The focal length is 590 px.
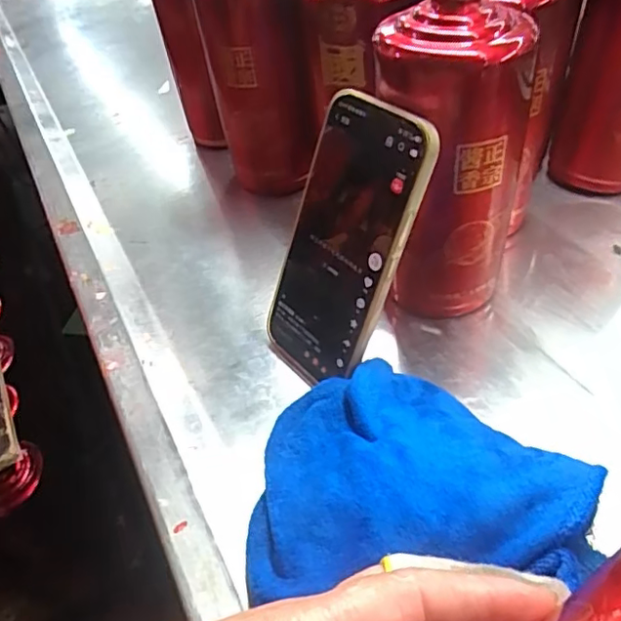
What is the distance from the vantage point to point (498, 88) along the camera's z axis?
0.292 meters

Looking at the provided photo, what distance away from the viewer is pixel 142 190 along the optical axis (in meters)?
1.636

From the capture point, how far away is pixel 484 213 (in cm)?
32.4

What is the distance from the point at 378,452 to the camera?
0.266m

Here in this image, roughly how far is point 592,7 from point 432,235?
22.7 centimetres

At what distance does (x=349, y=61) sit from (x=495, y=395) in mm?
231

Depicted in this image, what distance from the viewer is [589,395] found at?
0.329 m

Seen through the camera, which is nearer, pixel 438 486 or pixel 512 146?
pixel 438 486

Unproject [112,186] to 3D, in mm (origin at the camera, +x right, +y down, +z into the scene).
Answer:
(-557, -349, 1681)

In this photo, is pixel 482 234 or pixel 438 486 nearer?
pixel 438 486

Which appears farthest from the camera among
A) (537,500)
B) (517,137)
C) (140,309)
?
(140,309)

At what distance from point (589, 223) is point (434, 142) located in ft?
0.720

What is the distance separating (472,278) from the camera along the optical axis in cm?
35.9

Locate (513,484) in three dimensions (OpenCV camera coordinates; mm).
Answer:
(87, 75, 250)

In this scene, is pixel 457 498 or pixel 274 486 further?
pixel 274 486

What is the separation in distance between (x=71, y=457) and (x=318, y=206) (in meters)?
0.627

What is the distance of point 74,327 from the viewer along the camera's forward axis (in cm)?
82.3

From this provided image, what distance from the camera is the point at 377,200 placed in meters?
0.301

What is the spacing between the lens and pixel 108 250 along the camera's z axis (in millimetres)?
487

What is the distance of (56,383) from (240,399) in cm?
59.5

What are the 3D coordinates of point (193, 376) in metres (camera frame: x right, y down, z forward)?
(-0.073, 0.042, 0.374)

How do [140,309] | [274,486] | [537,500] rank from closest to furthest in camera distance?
[537,500] → [274,486] → [140,309]

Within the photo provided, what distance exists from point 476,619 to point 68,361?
80.8 cm
